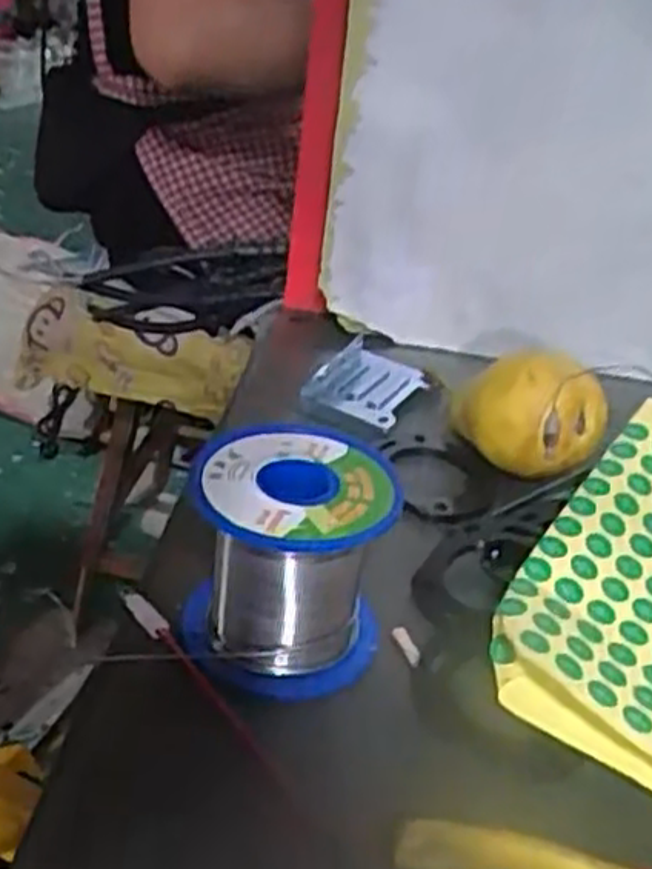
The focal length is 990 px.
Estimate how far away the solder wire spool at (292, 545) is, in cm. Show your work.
Endpoints: (290, 424), (290, 701)
Actual span ≈ 9.0 cm
Span in pixels = 701 − 424 = 277 px
Depth = focal length × actual span / span in pixels = 990 × 9.0 / 277 = 32.2 cm
